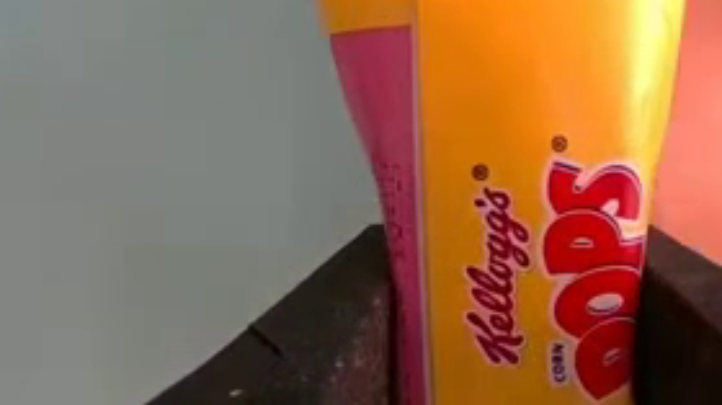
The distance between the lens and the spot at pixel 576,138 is 8.4 centimetres.
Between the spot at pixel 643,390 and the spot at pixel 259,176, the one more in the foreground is the spot at pixel 643,390.
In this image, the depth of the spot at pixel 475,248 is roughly 8.8 centimetres.
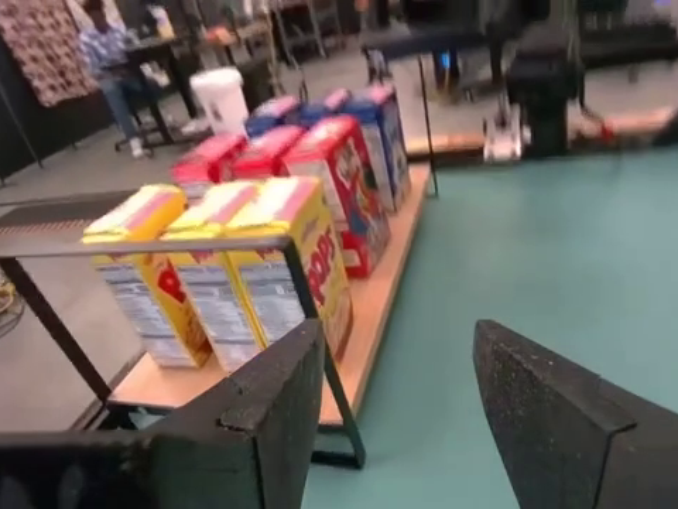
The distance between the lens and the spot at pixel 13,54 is 469.4 centimetres.
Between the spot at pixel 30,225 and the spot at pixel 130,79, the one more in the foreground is the spot at pixel 30,225.
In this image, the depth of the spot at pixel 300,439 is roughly 8.2 centimetres.
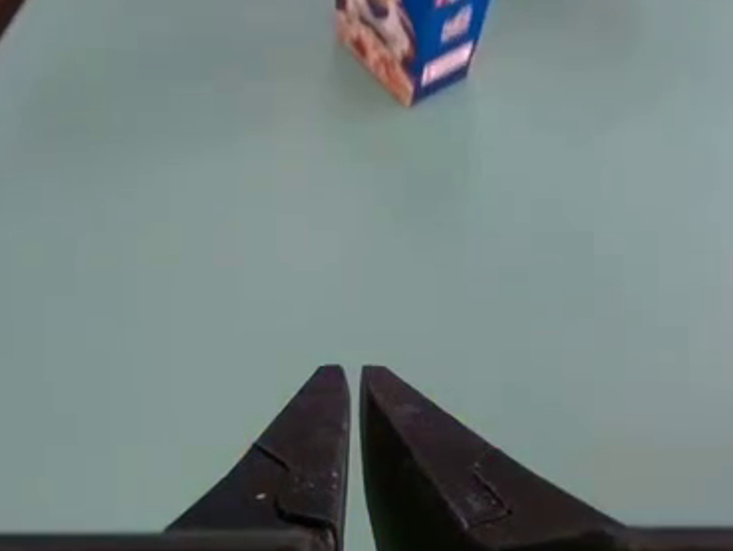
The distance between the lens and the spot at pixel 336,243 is 31.7 centimetres.
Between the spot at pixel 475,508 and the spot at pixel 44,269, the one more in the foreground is the spot at pixel 475,508.
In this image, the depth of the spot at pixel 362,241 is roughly 31.9 centimetres.
